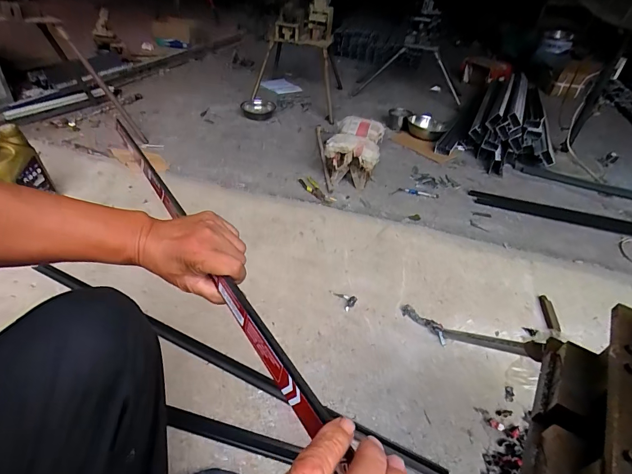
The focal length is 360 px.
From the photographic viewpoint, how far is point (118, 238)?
40.8 centimetres

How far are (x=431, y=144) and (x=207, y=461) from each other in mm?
1785

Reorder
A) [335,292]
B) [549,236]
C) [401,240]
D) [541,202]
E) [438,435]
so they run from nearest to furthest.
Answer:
[438,435] < [335,292] < [401,240] < [549,236] < [541,202]

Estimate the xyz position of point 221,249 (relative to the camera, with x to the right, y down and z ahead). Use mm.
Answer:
(-107, 14, 406)

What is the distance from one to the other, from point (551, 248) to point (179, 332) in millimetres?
1284

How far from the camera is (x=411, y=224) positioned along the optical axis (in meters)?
1.351

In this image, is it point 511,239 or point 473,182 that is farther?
point 473,182

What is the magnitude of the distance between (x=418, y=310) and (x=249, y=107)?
1.704 meters

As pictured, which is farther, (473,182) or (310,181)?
(473,182)

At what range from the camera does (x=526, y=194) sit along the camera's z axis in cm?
162.8

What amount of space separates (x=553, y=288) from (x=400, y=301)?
1.579 feet

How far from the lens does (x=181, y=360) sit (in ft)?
2.912

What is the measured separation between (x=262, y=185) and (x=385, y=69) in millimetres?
1682

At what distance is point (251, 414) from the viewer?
77.8 cm

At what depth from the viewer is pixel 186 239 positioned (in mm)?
403

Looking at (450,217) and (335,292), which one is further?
(450,217)

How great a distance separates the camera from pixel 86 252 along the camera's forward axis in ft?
1.298

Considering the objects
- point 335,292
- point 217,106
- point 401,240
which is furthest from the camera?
point 217,106

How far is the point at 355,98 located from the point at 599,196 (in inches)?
68.17

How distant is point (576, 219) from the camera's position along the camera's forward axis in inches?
60.18

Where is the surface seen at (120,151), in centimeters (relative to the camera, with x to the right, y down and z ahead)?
(-86.7, -38.1, 159.7)

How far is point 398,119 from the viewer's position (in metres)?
2.080

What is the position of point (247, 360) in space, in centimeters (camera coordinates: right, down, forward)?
(-16.9, 30.3, 88.4)
